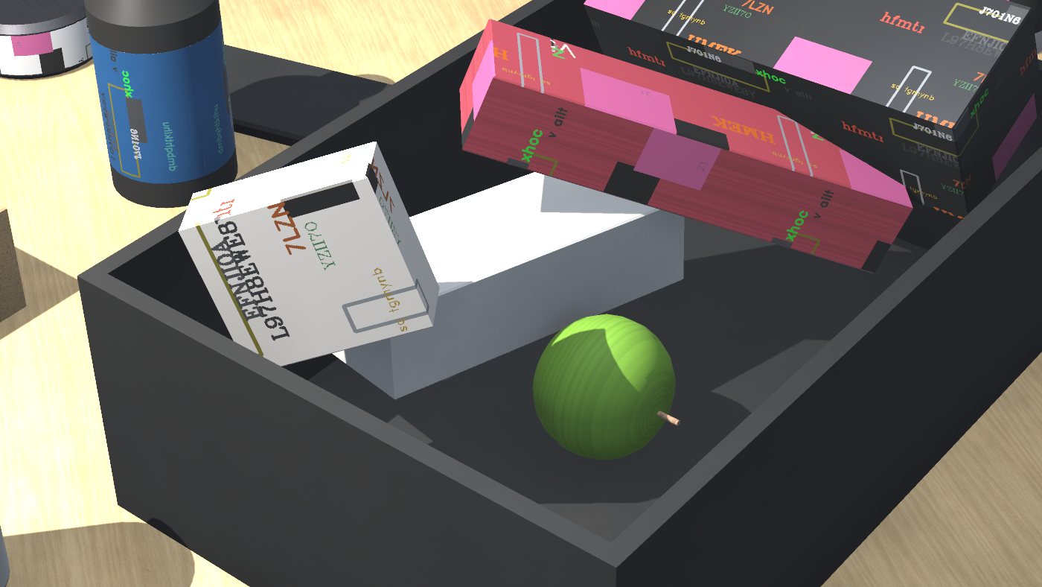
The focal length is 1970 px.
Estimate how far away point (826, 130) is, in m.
0.865
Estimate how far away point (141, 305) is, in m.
0.748
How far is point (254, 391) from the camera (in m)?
0.721
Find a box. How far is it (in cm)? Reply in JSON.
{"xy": [674, 147], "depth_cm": 82.8}
